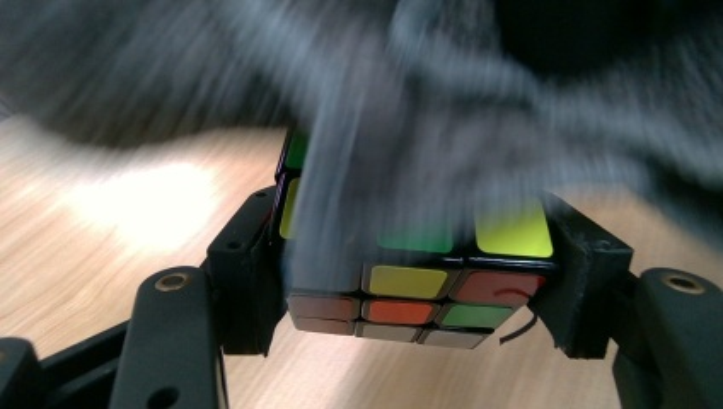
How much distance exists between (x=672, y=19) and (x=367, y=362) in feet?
0.521

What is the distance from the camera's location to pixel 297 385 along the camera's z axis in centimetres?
16.9

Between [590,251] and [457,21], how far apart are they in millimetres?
47

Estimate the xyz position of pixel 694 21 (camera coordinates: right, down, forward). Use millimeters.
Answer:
(57, -31, 63)

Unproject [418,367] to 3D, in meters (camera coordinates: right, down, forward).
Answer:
(0.026, 0.073, 0.167)

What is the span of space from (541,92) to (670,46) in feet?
0.078

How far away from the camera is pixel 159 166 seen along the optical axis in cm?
28.8

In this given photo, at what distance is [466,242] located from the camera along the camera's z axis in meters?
0.071

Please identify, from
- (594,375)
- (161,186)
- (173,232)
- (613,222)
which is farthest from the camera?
(161,186)

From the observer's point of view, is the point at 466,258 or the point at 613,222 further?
the point at 613,222

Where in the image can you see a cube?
(410,282)

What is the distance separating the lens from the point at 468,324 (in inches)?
3.57

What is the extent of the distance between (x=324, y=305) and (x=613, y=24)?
0.256 feet

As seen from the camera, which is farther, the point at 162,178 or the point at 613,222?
the point at 162,178

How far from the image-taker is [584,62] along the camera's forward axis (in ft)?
0.213

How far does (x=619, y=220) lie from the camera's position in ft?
0.656

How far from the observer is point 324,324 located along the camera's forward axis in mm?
96

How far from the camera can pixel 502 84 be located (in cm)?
6.7
